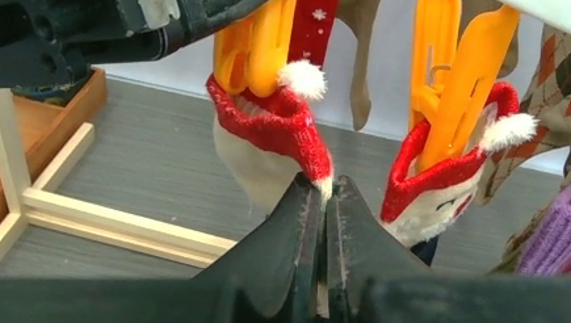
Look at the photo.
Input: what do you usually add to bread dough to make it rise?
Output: yeast
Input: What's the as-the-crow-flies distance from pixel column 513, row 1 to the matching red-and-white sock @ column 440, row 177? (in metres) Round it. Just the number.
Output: 0.06
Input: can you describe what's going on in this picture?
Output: a dark gripper is reaching toward red and white festive-looking socks hanging from orange clips, with other fabric items and a light wooden frame around them.
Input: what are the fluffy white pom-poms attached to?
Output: they're on the red trim of the red and white fabric items.
